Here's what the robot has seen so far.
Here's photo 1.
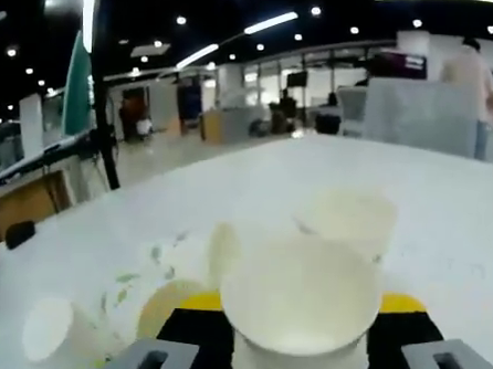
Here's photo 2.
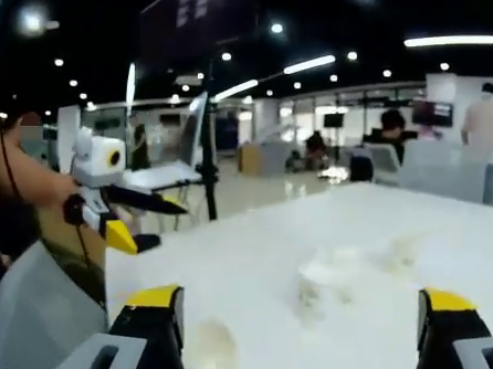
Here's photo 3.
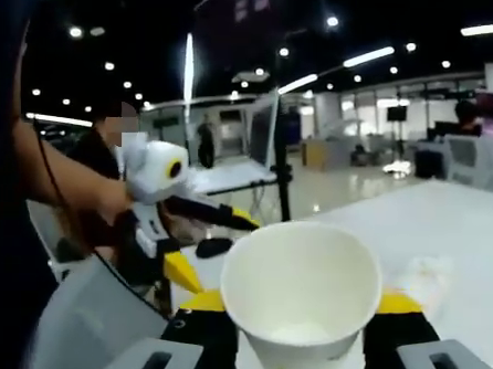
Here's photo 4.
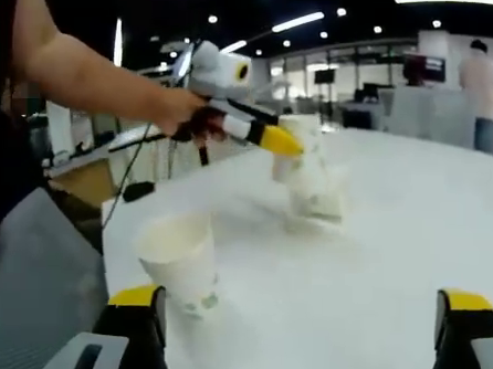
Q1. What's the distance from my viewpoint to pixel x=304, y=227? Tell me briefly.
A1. It's about 0.36 metres away.

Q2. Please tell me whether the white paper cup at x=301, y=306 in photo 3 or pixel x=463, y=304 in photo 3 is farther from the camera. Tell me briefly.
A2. It would be pixel x=463, y=304 in photo 3.

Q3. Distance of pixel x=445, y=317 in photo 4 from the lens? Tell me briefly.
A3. Pixel x=445, y=317 in photo 4 sits about 0.06 metres away.

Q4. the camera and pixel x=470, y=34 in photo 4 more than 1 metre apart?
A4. Yes

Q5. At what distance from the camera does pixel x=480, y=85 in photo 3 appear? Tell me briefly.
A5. 2.84 metres, roughly.

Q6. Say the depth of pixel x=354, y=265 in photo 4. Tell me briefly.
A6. Depth: 0.26 metres.

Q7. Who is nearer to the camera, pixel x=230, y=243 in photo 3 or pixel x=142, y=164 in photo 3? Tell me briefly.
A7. It looks like pixel x=142, y=164 in photo 3 is nearer.

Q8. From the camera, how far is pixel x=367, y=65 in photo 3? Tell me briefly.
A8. It's roughly 4.88 metres from the lens.

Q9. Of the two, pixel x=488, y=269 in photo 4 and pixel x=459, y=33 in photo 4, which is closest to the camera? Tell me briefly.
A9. Should be pixel x=488, y=269 in photo 4.

